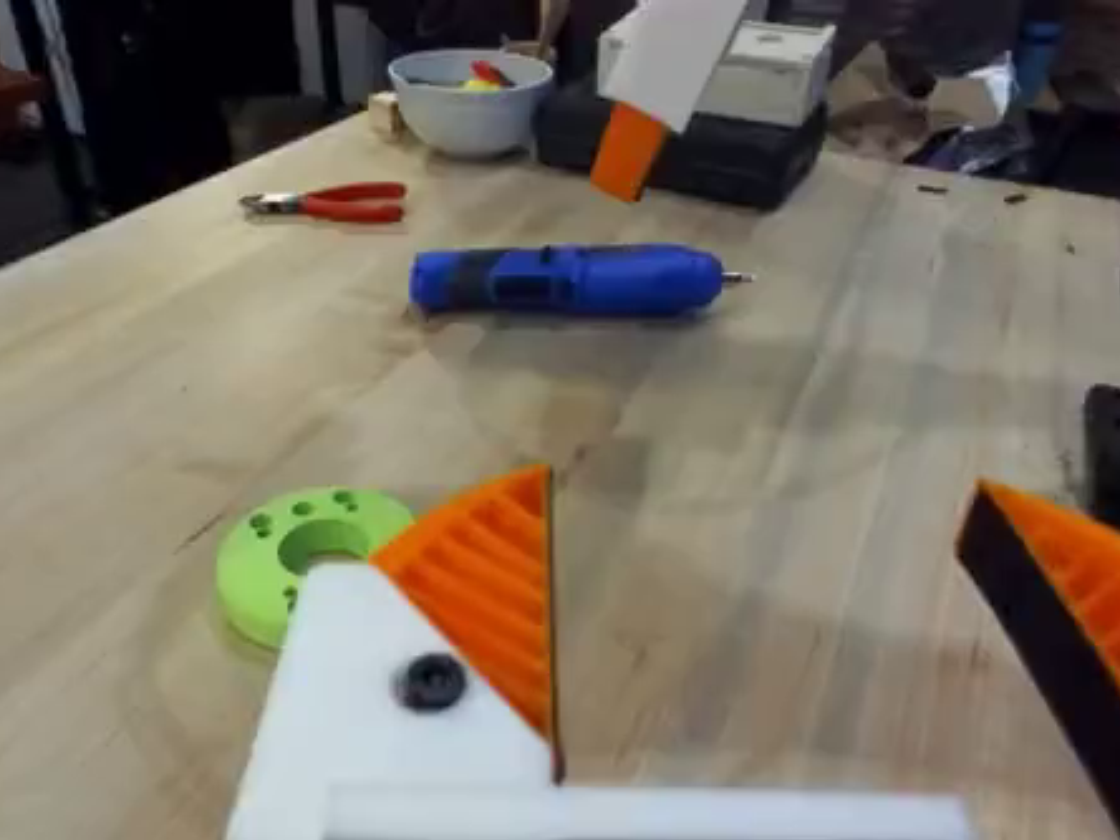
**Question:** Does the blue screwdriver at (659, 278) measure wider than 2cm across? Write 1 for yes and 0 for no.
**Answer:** 1

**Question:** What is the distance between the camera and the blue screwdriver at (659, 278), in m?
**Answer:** About 0.589m from the camera.

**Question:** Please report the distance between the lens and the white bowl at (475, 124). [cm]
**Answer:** I'd estimate 81.7cm.

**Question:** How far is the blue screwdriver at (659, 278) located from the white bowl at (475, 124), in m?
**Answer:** approx 0.321m

